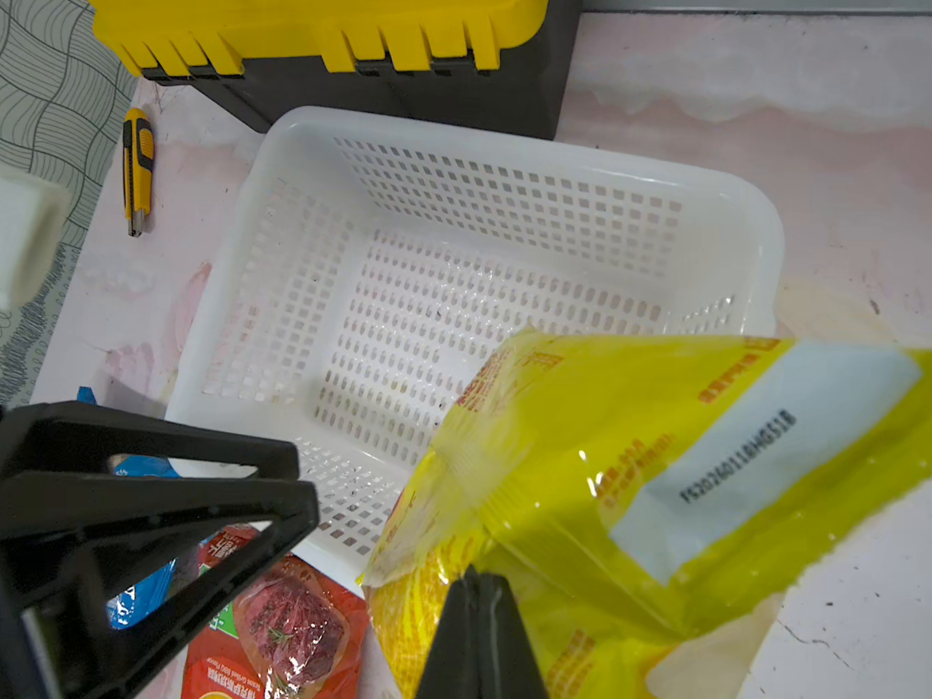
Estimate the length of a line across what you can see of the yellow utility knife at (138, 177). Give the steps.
Real size ≈ 15.0 cm
Opposite edges: (137, 108), (140, 234)
Size in pixels = √((140 − 137)² + (234 − 108)²) = 126 px
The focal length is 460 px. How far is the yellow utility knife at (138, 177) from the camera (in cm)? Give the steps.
Distance = focal length × real size / size in pixels = 460 × 15.0 / 126 = 54.8 cm
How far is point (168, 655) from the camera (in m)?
0.130
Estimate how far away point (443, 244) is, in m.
0.393
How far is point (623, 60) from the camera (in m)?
0.371
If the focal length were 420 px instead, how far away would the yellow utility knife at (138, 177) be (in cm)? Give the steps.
Distance = focal length × real size / size in pixels = 420 × 15.0 / 126 = 50.0 cm
